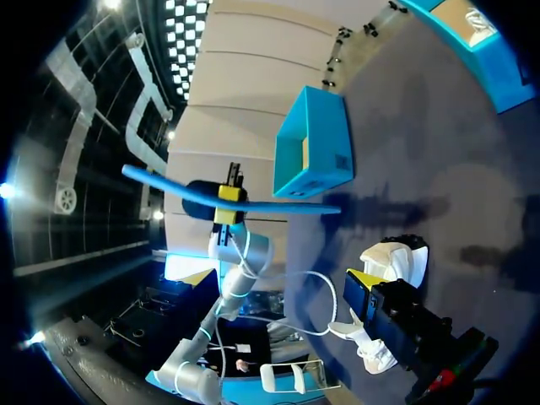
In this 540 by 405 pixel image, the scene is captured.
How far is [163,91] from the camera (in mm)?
3702

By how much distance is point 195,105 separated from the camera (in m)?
1.842

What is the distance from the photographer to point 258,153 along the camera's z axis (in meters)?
1.869

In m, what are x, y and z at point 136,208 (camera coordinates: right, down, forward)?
(-4.495, 0.039, 4.120)

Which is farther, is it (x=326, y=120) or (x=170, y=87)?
(x=170, y=87)

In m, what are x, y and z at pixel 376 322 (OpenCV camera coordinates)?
(0.048, 0.058, 0.066)

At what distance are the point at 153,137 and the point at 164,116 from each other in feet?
2.691

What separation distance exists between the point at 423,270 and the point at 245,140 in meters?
1.985

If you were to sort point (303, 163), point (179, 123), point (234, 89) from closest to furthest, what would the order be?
point (303, 163)
point (179, 123)
point (234, 89)

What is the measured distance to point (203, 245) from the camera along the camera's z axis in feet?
6.177

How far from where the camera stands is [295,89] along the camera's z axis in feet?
6.645

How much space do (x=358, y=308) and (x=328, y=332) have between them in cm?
53.5

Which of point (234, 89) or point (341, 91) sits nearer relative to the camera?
point (341, 91)

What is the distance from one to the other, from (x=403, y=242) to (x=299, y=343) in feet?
4.462

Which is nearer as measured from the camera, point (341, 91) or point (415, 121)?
point (415, 121)

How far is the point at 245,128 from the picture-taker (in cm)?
194.0

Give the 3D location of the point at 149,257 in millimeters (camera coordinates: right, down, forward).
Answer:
(-4471, 1697, 4610)

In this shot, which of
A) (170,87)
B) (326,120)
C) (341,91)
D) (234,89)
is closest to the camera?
(326,120)

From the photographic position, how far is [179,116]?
4.618 meters

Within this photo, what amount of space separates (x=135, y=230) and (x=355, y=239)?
19.743 feet

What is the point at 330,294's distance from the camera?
51.2 cm

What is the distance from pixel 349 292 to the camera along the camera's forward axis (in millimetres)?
107

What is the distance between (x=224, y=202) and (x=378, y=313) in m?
0.184
